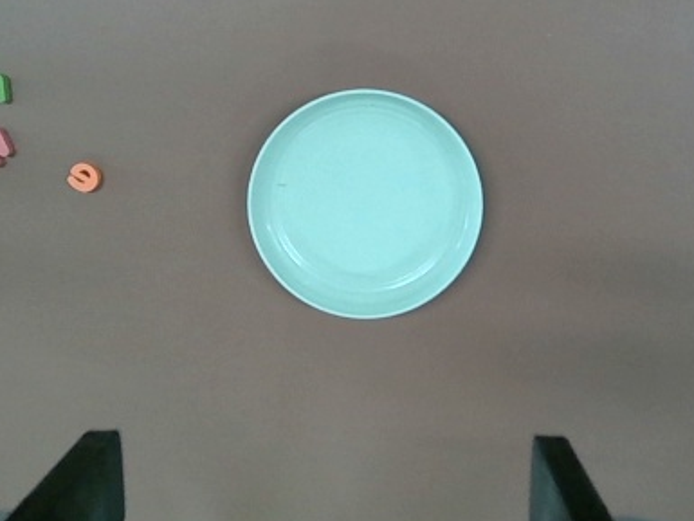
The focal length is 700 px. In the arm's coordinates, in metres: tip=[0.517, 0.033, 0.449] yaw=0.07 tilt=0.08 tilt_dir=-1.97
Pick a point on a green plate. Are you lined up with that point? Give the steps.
Green plate: at (365, 195)
Spot straight below the gripper: (380, 171)
Offset right in the picture ≈ -0.014 m
Offset up in the picture ≈ -0.021 m
Picture right, in the arm's axes = (cos(yaw), sin(yaw)) = (cos(0.07), sin(0.07)) = (0.998, 0.070)
Picture up, in the arm's axes = (-sin(yaw), cos(yaw)) = (-0.070, 0.998)
Move = offset right × picture right + offset up × picture up = -0.014 × (0.998, 0.070) + (-0.021) × (-0.070, 0.998) = (-0.013, -0.022) m
Target = tip + move = (0.517, 0.033) + (-0.013, -0.022) = (0.504, 0.011) m
Distance to move = √((-0.013)² + (-0.022)²) = 0.026 m
Lined up (within 0.02 m)? 0.026 ≥ 0.02, so no
